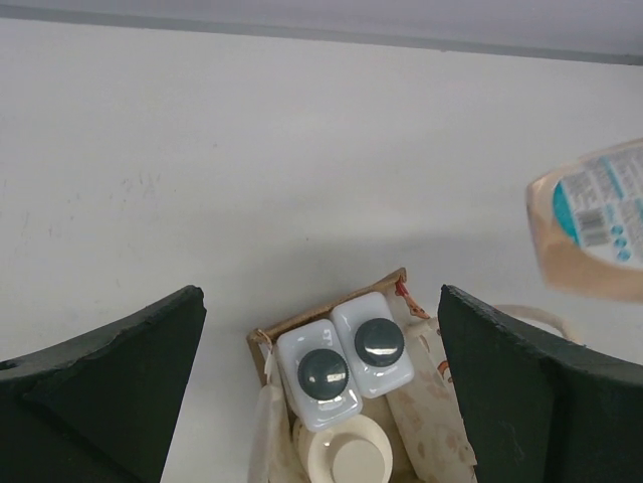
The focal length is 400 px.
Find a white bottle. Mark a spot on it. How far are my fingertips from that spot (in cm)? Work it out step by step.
Where the fingertips would meet: pixel (322, 293), depth ≈ 14.9 cm
White bottle: pixel (372, 339), depth ≈ 28.8 cm
Ahead = object depth − fingertip depth = 28.8 − 14.9 = 13.9 cm
Right of the fingertips ≈ 3.7 cm
Down from the fingertips ≈ 5.1 cm
Distance = √(ahead² + right² + down²) = √(13.9² + 3.7² + 5.1²) = 15.3 cm
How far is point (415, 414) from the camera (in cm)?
40.0
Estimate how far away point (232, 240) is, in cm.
47.1
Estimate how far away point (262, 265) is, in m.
0.469
